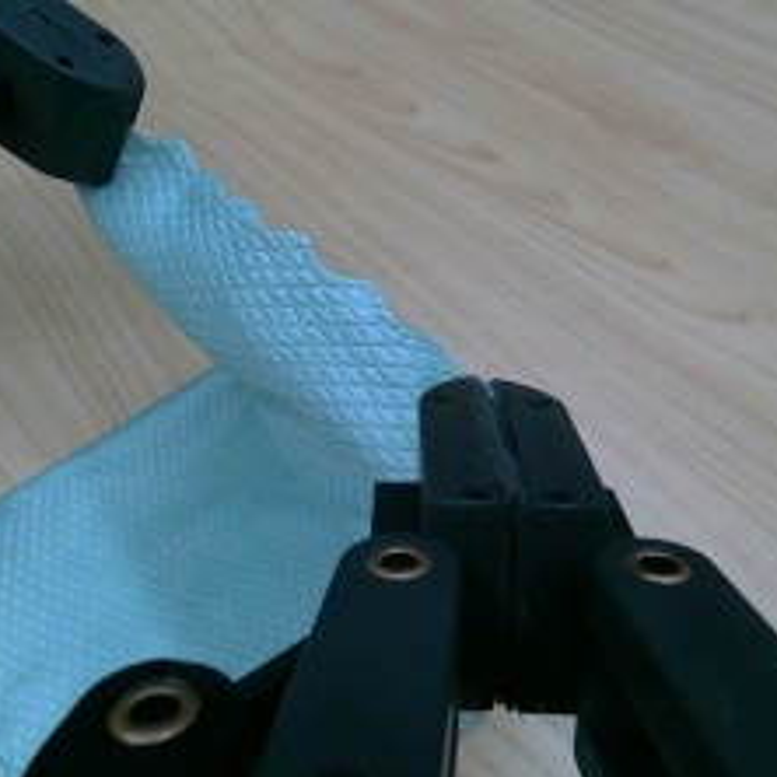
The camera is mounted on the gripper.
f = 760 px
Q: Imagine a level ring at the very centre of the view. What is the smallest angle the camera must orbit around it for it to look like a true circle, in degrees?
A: roughly 41°
